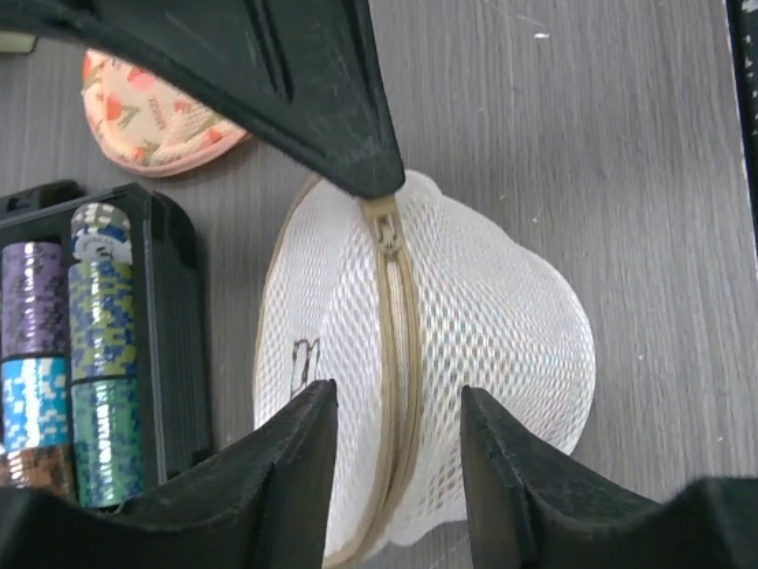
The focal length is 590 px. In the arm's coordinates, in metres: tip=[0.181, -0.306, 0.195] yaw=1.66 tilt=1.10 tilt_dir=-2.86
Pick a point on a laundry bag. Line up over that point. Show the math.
Laundry bag: at (416, 308)
Where the gripper would land: (426, 401)
Offset right in the image ≈ -0.001 m
Offset up in the image ≈ 0.026 m
Image right, in the arm's axes = (cos(yaw), sin(yaw)) = (cos(1.66), sin(1.66)) = (-0.089, 0.996)
Image up, in the arm's axes = (-sin(yaw), cos(yaw)) = (-0.996, -0.089)
Move = offset right × image right + offset up × image up = -0.001 × (-0.089, 0.996) + 0.026 × (-0.996, -0.089) = (-0.026, -0.003) m
Goal = tip + move = (0.181, -0.306) + (-0.026, -0.003) = (0.155, -0.309) m
Distance to move = √((-0.026)² + (-0.003)²) = 0.026 m
Lined up to begin with (within 0.02 m)? 0.026 ≥ 0.02, so no
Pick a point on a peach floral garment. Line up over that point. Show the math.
Peach floral garment: at (158, 133)
Where the gripper would land: (426, 401)
Offset right in the image ≈ -0.223 m
Offset up in the image ≈ 0.188 m
Image right, in the arm's axes = (cos(yaw), sin(yaw)) = (cos(1.66), sin(1.66)) = (-0.089, 0.996)
Image up, in the arm's axes = (-sin(yaw), cos(yaw)) = (-0.996, -0.089)
Move = offset right × image right + offset up × image up = -0.223 × (-0.089, 0.996) + 0.188 × (-0.996, -0.089) = (-0.167, -0.239) m
Goal = tip + move = (0.181, -0.306) + (-0.167, -0.239) = (0.014, -0.545) m
Distance to move = √((-0.167)² + (-0.239)²) = 0.292 m
Lined up to begin with (within 0.02 m)? 0.292 ≥ 0.02, so no
